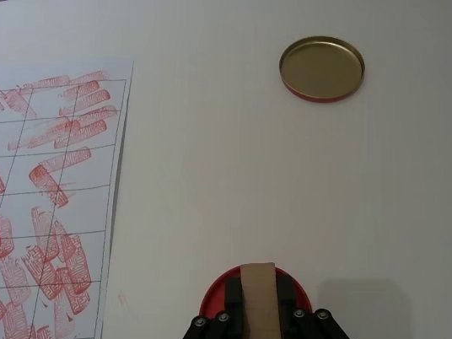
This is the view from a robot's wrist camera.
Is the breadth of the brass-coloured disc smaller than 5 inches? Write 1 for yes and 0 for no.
1
